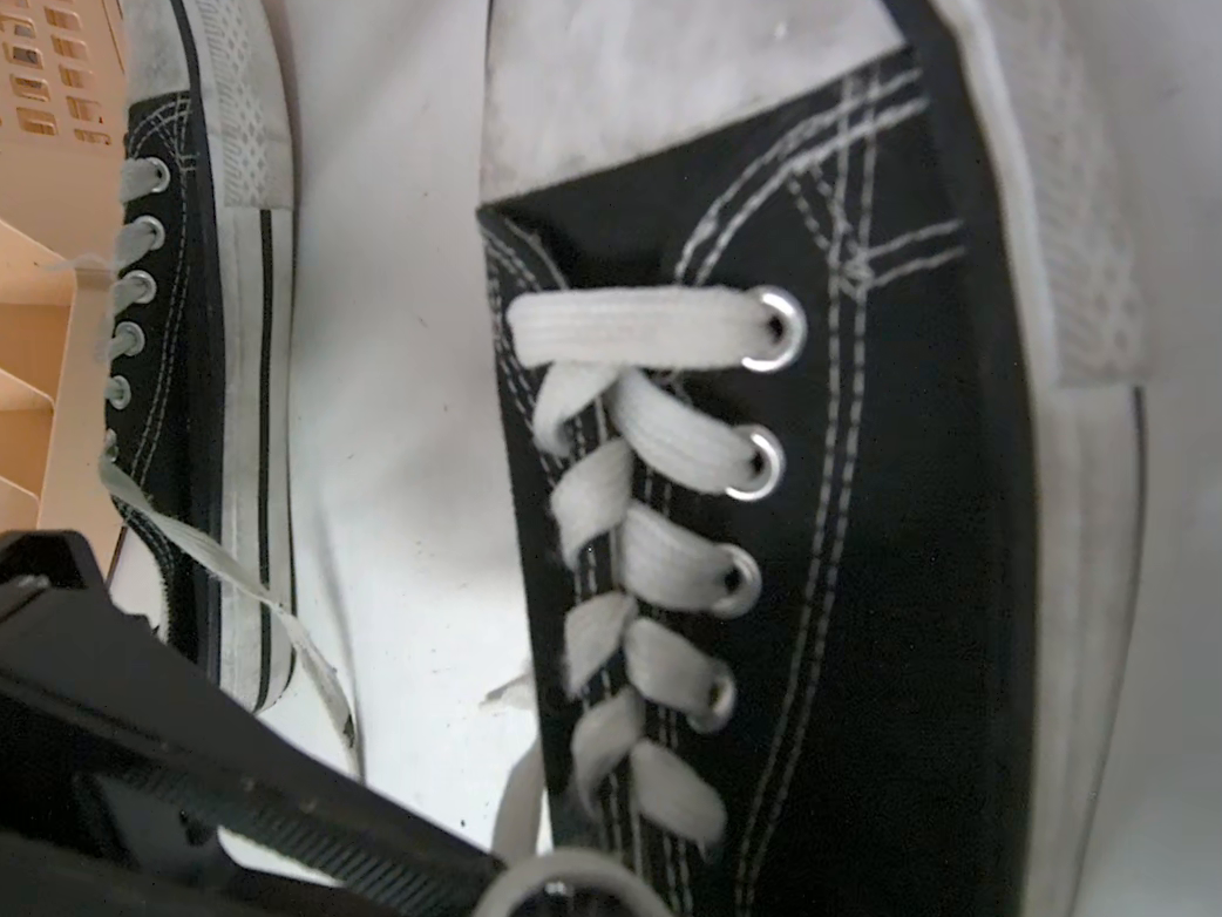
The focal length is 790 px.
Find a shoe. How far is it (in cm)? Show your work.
Pixel: (821, 342)
Endpoints: (515, 513), (1139, 443)
Size in pixels = √((1139 - 515)² + (513 - 443)²) = 628 px
Actual size ≈ 7.8 cm
Distance from the camera = focal length · actual size / size in pixels = 790 · 7.8 / 628 = 9.8 cm
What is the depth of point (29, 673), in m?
0.104
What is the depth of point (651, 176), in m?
0.100
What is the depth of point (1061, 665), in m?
0.084
